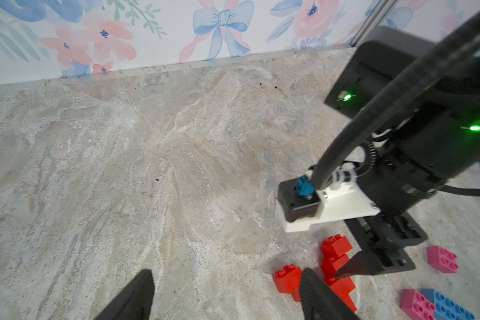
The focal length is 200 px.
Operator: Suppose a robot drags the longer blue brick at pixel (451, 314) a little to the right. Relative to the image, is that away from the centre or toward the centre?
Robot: away from the centre
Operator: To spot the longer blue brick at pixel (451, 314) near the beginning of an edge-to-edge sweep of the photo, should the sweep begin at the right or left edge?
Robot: right
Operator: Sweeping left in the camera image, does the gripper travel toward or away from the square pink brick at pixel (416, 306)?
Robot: away from
